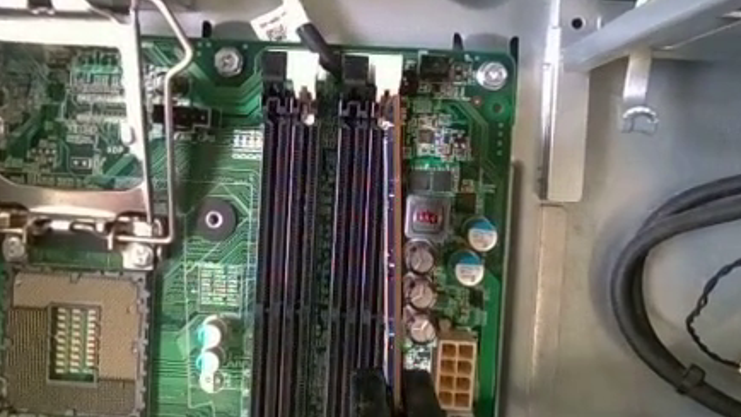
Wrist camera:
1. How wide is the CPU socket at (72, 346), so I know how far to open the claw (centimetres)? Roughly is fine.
4 centimetres.
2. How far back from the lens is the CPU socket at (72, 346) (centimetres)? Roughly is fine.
19 centimetres.
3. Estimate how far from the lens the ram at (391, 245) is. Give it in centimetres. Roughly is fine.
18 centimetres.
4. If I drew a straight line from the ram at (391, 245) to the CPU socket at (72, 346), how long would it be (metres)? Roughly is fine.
0.09 metres.
